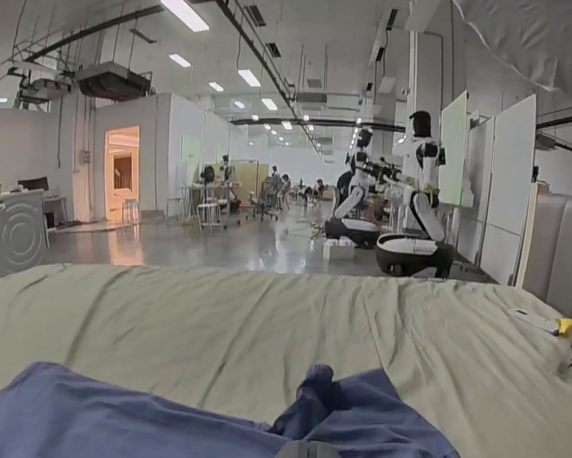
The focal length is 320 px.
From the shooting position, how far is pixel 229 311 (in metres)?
0.66

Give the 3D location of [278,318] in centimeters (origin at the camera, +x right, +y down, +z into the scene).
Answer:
(-1.7, 18.2, 63.0)

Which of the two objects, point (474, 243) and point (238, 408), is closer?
point (238, 408)

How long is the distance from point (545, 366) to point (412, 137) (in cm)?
267.2

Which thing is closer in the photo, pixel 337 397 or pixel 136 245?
pixel 337 397

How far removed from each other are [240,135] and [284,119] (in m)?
1.11

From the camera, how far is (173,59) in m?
6.98

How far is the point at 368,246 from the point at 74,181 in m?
6.60

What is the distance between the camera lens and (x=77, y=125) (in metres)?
6.38

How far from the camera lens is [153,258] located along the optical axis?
363.7cm

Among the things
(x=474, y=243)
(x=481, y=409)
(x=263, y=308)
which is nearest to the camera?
(x=481, y=409)

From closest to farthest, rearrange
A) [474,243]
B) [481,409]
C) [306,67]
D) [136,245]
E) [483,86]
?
[481,409], [474,243], [136,245], [483,86], [306,67]

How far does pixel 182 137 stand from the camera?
23.088 ft

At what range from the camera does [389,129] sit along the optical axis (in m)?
7.01

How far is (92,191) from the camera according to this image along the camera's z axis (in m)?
6.94

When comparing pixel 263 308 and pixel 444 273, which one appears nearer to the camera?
pixel 263 308

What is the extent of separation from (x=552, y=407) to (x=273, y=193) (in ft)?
21.57

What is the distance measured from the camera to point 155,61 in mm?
6875

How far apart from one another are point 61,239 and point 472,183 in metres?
6.75

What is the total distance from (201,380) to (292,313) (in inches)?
11.26

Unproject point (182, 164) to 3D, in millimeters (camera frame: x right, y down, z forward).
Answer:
(-2332, -1543, 7072)

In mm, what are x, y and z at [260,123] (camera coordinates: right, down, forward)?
(-604, -2514, 7342)

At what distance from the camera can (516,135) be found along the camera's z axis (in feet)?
7.56
